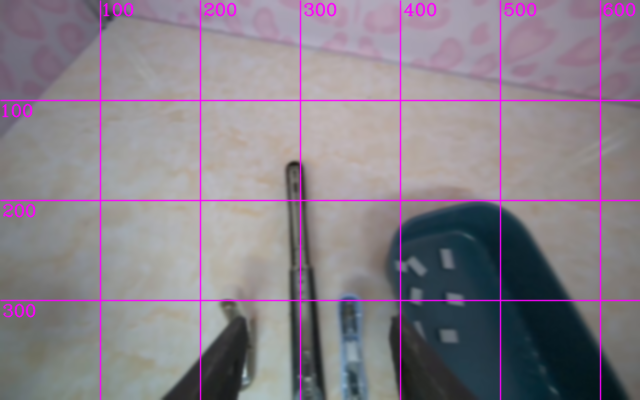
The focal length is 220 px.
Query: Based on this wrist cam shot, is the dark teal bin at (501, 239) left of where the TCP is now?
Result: nope
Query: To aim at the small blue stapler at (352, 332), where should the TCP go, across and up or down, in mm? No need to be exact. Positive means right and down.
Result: 39, 146
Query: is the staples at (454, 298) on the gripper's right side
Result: yep
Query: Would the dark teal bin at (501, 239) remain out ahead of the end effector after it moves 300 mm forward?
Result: nope
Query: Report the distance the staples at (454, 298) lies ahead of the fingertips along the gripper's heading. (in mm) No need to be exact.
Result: 133
